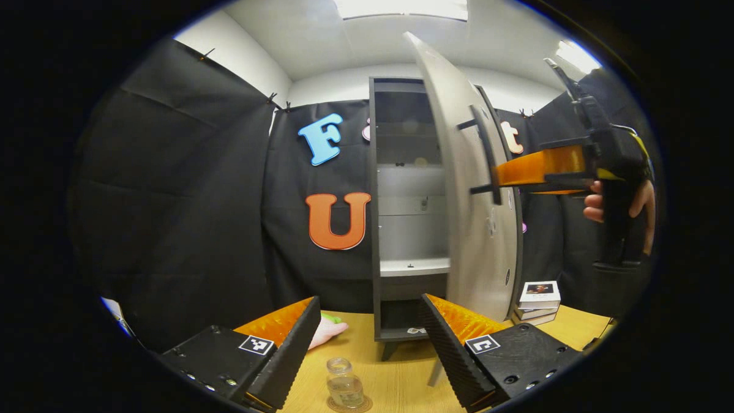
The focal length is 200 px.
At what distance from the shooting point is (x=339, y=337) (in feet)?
1.848

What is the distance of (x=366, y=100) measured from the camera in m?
1.069

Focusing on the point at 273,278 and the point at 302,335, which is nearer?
the point at 302,335

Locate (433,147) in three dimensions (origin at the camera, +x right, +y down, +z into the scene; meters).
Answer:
(0.269, -0.275, 0.738)

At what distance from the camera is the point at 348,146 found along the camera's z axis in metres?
1.006

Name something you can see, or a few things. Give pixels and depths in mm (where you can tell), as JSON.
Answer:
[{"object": "wooden table", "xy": [407, 388]}, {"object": "small clear glass bottle", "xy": [344, 385]}, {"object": "dark bar handle", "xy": [488, 154]}, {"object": "cabinet door", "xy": [468, 192]}, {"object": "tall dark cabinet", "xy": [407, 210], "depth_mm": 712}]

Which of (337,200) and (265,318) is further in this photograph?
(337,200)

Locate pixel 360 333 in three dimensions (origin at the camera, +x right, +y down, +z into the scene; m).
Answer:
(-0.028, 0.548, 0.602)

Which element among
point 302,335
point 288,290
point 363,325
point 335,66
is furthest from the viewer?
point 335,66

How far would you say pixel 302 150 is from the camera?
1.036m

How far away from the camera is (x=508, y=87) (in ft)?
4.348

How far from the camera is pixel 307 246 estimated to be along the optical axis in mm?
925

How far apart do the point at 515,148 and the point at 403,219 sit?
98.4cm

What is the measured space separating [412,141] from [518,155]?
0.827 meters

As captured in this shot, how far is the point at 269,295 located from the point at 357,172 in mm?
907

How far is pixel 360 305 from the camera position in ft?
2.810

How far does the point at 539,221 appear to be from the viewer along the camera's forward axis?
2.783 ft

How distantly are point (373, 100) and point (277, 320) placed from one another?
61.5cm
